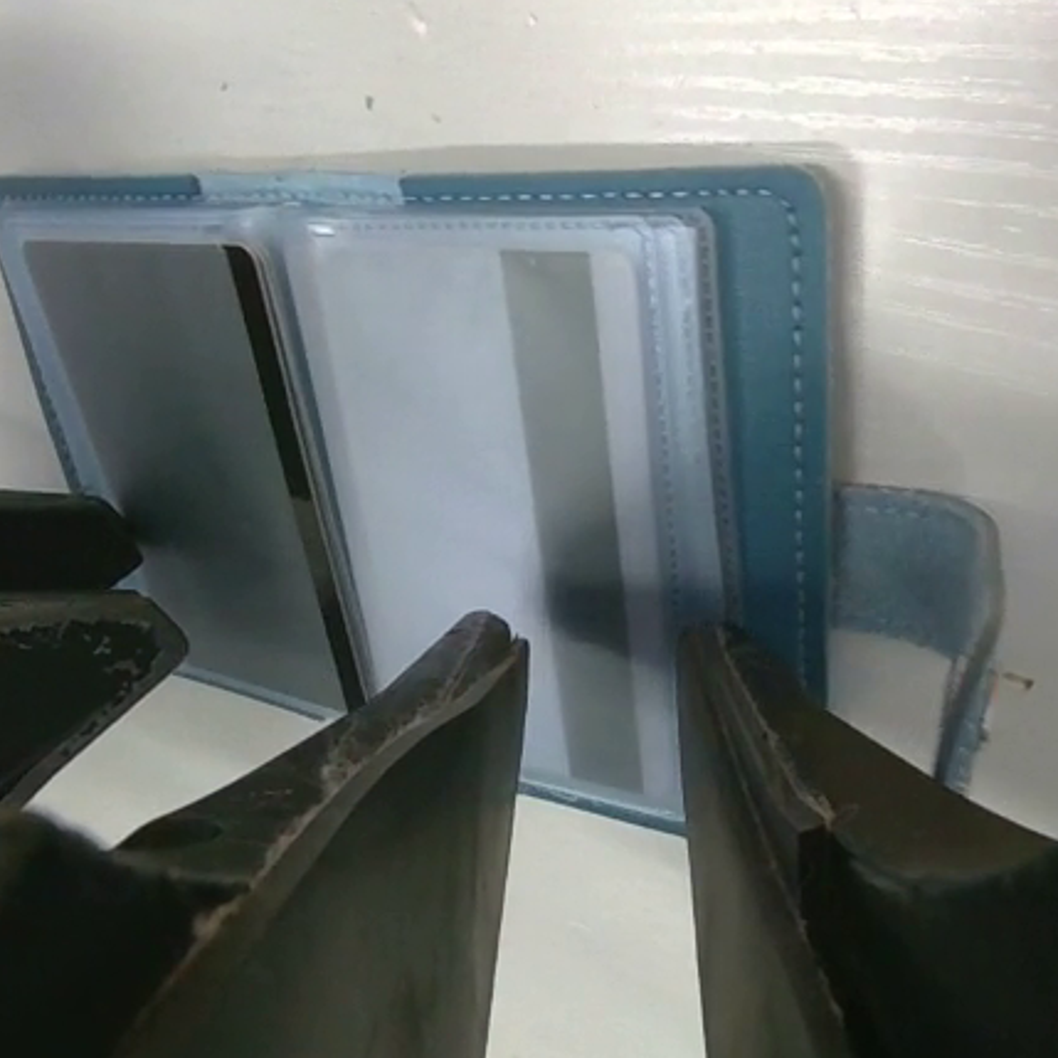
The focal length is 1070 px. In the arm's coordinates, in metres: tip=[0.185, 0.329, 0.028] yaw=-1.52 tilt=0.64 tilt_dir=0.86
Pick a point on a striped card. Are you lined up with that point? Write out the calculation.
Striped card: pixel (494, 447)
Where the gripper would land, going straight down: (632, 602)
Offset right in the image ≈ -0.023 m
Offset up in the image ≈ 0.020 m
Image right, in the arm's axes = (cos(yaw), sin(yaw)) = (cos(-1.52), sin(-1.52)) = (0.051, -0.999)
Image up, in the arm's axes = (-sin(yaw), cos(yaw)) = (0.999, 0.051)
Move = offset right · image right + offset up · image up = -0.023 · (0.051, -0.999) + 0.020 · (0.999, 0.051) = (0.019, 0.024) m
Target = tip + move = (0.185, 0.329) + (0.019, 0.024) = (0.204, 0.353) m
Distance to move = √(0.019² + 0.024²) = 0.031 m
Lined up (within 0.02 m)? 0.031 ≥ 0.02, so no
